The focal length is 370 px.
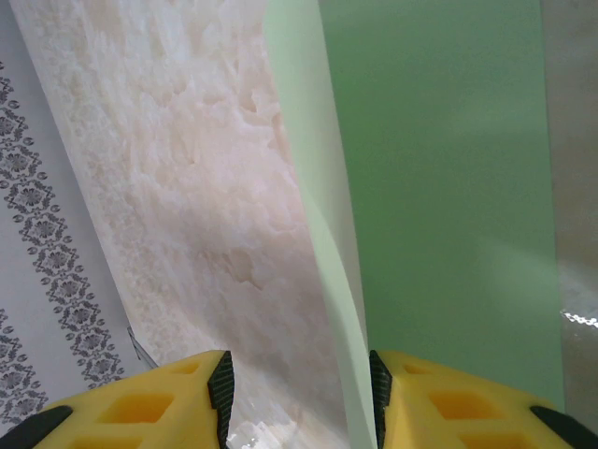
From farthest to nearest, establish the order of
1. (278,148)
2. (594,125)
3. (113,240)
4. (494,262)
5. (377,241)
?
(113,240), (278,148), (377,241), (494,262), (594,125)

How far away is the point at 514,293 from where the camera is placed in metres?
0.108

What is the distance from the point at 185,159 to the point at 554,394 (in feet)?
0.760

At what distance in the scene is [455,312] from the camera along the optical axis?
0.413ft

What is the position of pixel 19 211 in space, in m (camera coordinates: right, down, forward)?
(-0.474, -0.028, 0.615)

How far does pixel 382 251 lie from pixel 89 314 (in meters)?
0.728

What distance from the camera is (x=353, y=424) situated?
0.655 ft

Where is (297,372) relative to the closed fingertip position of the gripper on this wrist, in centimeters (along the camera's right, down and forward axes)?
(-0.2, 5.6, 14.0)

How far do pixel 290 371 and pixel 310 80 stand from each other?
18.2 cm

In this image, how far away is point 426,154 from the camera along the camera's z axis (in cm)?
11.4

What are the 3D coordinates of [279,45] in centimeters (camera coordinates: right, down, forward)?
(-0.8, -7.3, 14.6)

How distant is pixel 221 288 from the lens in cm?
28.2

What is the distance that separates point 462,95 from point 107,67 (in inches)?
12.29

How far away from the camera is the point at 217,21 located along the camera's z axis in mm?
172

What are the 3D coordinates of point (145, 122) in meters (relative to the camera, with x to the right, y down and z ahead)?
(-0.120, -0.083, 0.286)

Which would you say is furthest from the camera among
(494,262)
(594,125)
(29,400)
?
(29,400)

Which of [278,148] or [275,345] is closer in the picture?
[278,148]

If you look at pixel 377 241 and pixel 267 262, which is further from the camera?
pixel 267 262

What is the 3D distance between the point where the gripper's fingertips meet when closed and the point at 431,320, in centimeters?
6.4

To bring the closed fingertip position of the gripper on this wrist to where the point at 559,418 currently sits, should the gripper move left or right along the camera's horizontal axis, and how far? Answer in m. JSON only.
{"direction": "right", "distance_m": 0.042}

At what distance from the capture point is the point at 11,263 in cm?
61.7

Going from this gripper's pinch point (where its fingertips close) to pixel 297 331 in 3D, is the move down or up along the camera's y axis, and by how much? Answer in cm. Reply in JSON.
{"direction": "down", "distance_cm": 2.5}

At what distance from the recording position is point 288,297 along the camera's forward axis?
0.210 metres

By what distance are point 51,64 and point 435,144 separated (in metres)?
0.534

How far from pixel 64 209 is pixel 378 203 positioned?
27.07 inches

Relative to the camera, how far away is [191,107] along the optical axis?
0.723 feet

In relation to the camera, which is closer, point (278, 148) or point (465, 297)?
point (465, 297)
